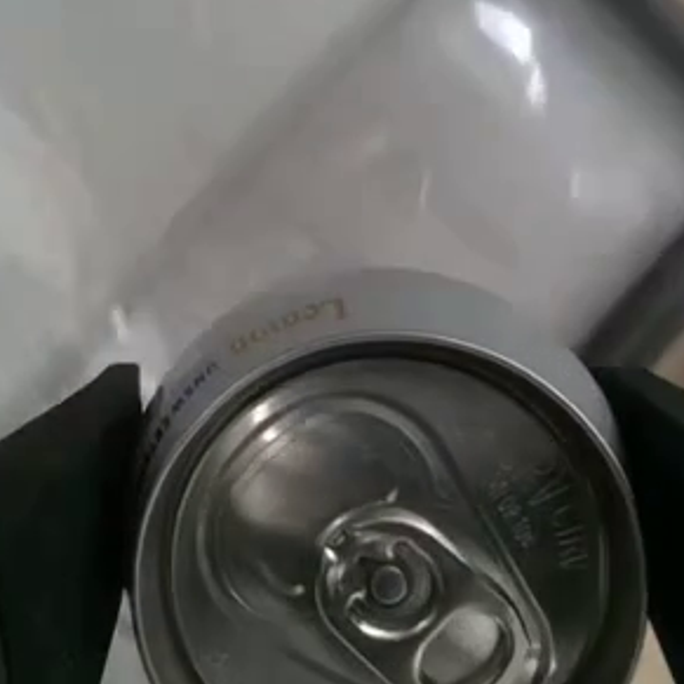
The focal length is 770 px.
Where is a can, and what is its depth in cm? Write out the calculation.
Pixel: (389, 541)
Opposite edges: (139, 478), (624, 478)
Span in pixels = 624 − 139 = 485 px
True span ≈ 5.3 cm
Depth = focal length × true span ÷ span in pixels = 770 × 5.3 ÷ 485 = 8.4 cm
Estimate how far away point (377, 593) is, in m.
0.086
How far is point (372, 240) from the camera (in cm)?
31.9
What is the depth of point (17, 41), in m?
0.287
